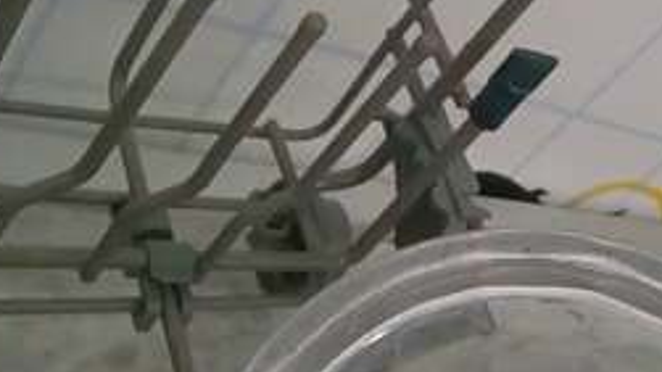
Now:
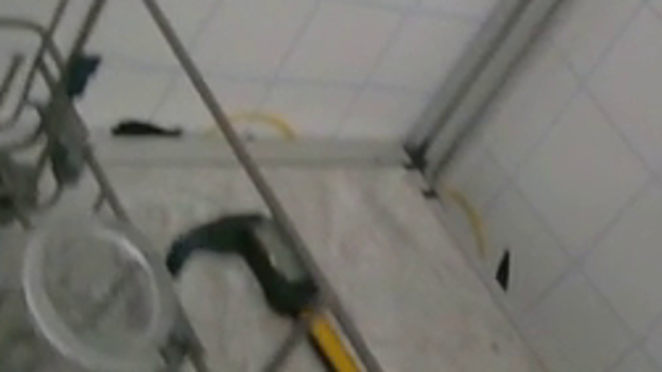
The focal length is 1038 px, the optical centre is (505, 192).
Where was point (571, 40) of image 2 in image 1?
out of view
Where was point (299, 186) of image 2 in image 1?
out of view
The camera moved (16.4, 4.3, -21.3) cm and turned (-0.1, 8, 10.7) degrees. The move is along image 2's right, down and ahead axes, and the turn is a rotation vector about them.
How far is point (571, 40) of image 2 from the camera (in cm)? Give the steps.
Match in image 1: out of view, so can't triangulate
Depth by eye ≈ 76.1 cm
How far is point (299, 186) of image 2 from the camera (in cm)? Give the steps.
Match in image 1: out of view, so can't triangulate
Depth by eye ≈ 67.7 cm
